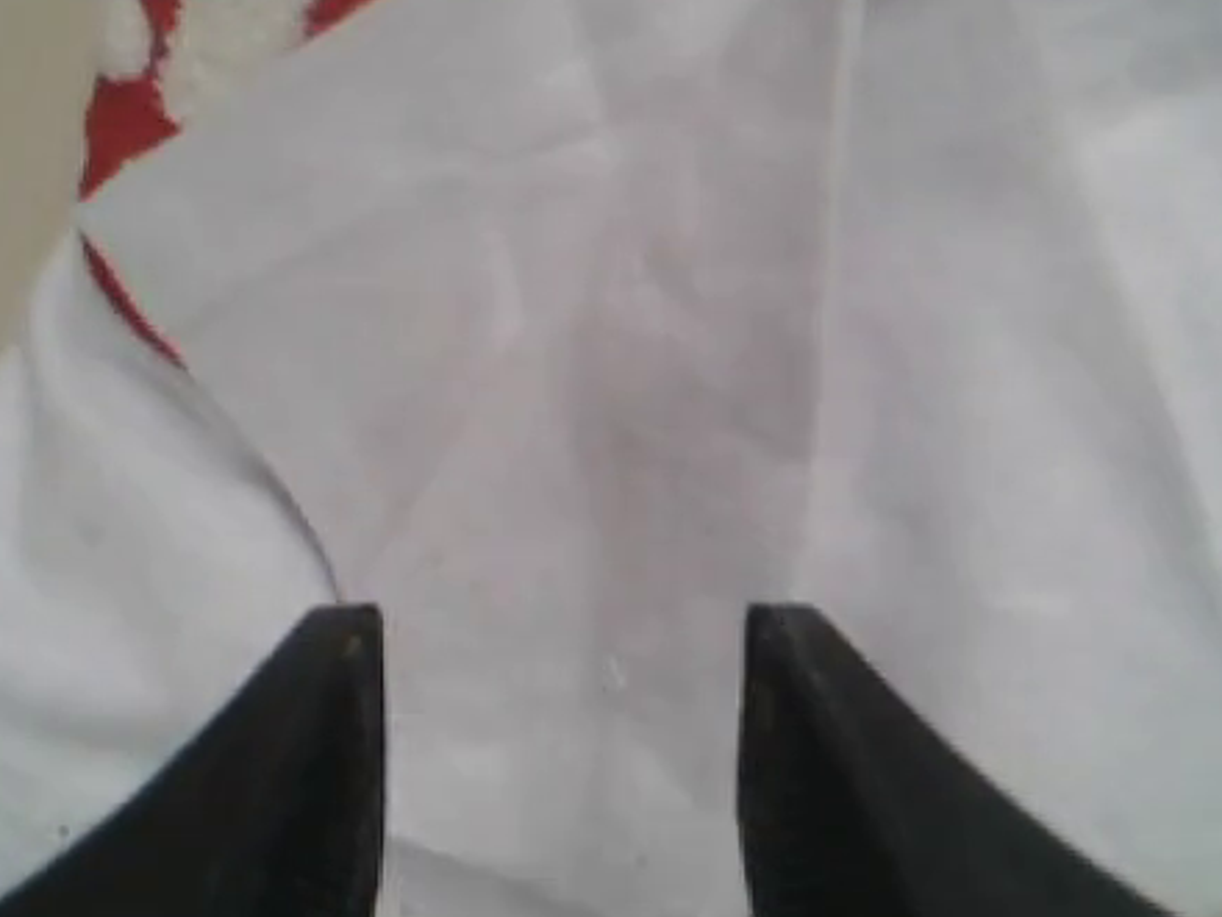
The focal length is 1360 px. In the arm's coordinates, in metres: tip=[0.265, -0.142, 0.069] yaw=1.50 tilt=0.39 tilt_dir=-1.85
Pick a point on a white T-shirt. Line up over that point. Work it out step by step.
White T-shirt: pixel (584, 348)
Where the gripper would land: (706, 523)
Offset right in the picture ≈ -0.015 m
Offset up in the picture ≈ 0.019 m
Picture right, in the arm's axes = (cos(yaw), sin(yaw)) = (cos(1.50), sin(1.50)) = (0.071, 0.997)
Picture up, in the arm's axes = (-sin(yaw), cos(yaw)) = (-0.997, 0.071)
Move = offset right × picture right + offset up × picture up = -0.015 × (0.071, 0.997) + 0.019 × (-0.997, 0.071) = (-0.020, -0.014) m
Goal = tip + move = (0.265, -0.142) + (-0.020, -0.014) = (0.245, -0.156) m
Length of the move = √((-0.020)² + (-0.014)²) = 0.024 m
Lined up already (within 0.02 m)? 0.024 ≥ 0.02, so no
